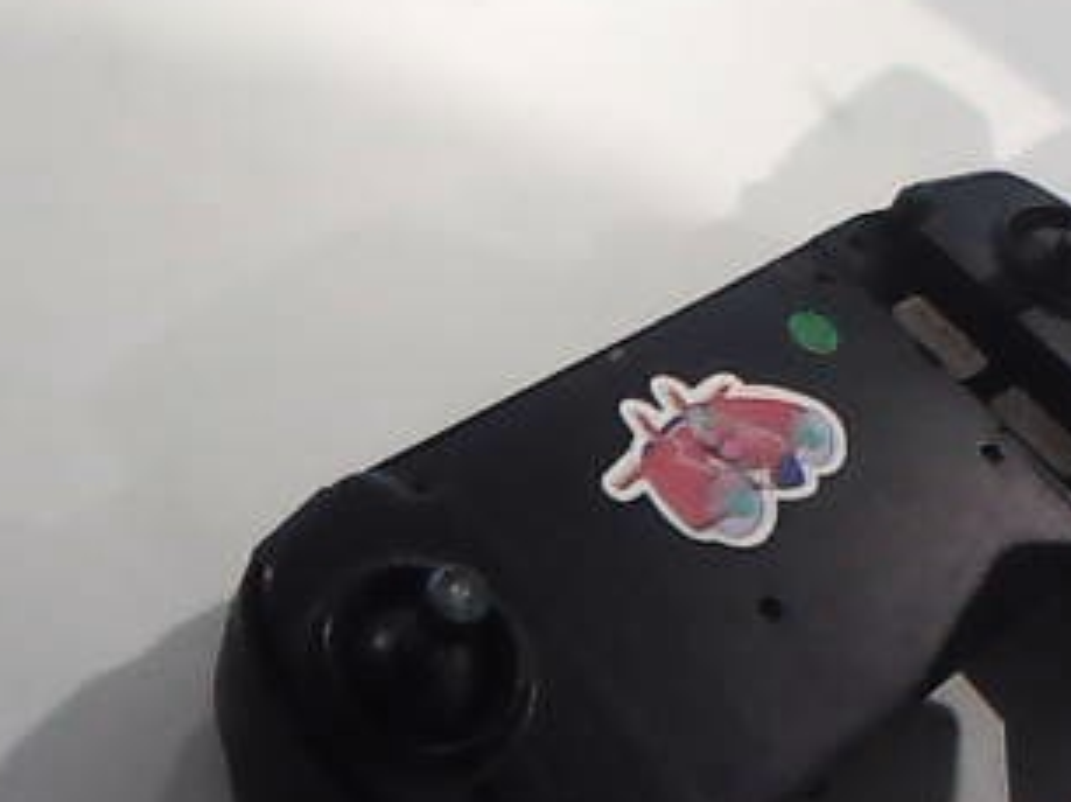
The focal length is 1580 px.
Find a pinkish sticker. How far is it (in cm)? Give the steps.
Position in the image: (719, 453)
Opposite edges: (631, 436), (818, 485)
Size in pixels = √((818 - 631)² + (485 - 436)²) = 193 px
Real size ≈ 3.7 cm
Distance from the camera = focal length × real size / size in pixels = 1580 × 3.7 / 193 = 30.3 cm
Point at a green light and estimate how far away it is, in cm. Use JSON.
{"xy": [813, 330], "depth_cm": 32.6}
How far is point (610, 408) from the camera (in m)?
0.299
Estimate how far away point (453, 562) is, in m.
0.257
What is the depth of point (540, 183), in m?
0.375
